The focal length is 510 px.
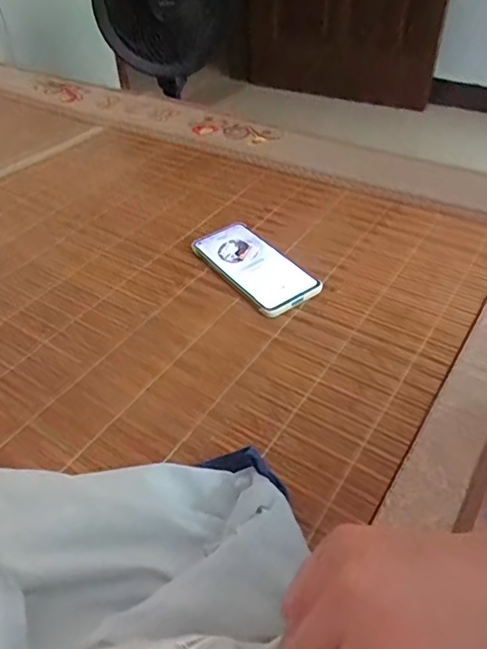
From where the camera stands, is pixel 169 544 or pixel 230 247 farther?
pixel 230 247

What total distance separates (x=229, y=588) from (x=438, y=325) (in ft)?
1.066

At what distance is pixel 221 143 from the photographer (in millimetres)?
823

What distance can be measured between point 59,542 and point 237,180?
54.8 cm

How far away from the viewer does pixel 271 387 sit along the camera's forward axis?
455 millimetres

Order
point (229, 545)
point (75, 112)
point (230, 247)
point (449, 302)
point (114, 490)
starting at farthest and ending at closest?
point (75, 112)
point (230, 247)
point (449, 302)
point (114, 490)
point (229, 545)

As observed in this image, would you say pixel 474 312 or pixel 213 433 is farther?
pixel 474 312

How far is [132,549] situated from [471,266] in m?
0.450

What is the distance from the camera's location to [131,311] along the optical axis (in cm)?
54.0

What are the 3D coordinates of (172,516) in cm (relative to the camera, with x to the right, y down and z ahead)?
(-4.7, 12.9, 34.2)

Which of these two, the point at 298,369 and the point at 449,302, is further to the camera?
the point at 449,302

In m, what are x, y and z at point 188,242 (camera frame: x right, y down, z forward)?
(-0.068, -0.101, 0.628)

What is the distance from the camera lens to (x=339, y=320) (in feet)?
1.690

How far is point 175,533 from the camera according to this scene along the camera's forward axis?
333 mm

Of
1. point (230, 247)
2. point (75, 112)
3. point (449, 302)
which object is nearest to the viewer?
point (449, 302)

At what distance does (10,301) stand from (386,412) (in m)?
0.411

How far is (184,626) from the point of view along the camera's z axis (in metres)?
0.276

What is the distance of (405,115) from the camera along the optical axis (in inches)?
86.39

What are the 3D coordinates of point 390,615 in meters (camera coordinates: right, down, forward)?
(0.048, 0.094, 0.165)

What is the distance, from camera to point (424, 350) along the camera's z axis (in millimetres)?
479

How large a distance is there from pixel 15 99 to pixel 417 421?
0.973 metres

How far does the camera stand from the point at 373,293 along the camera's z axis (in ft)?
1.777

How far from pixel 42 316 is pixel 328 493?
0.344 meters
